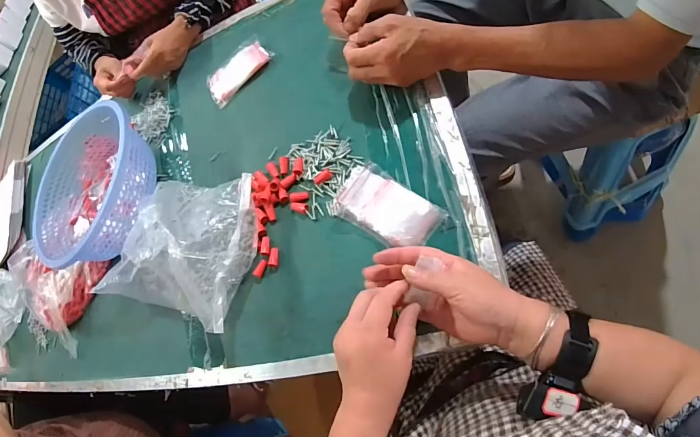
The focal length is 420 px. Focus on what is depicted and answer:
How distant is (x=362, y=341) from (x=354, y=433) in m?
0.091

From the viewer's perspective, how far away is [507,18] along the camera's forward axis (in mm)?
645

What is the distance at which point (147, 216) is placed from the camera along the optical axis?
0.475m

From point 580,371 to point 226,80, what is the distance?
605 millimetres

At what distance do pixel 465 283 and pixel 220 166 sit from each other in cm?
38.7

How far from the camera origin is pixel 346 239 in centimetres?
47.3

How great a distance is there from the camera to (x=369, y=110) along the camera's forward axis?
515 millimetres

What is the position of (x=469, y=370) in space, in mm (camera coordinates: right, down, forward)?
(166, 204, 525)

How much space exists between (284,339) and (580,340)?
326 millimetres

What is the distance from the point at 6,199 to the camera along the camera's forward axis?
0.743m

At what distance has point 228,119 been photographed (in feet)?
1.968

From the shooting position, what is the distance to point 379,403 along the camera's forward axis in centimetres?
34.5

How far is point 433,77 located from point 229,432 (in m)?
0.978

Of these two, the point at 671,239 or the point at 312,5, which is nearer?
the point at 312,5

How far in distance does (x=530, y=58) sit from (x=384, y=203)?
237 millimetres

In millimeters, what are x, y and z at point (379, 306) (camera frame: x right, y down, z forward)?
(26, 77, 362)

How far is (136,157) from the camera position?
59.1 cm

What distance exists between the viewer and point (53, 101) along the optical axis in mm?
1758

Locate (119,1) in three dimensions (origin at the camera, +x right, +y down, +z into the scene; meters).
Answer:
(-0.438, -0.434, 0.642)
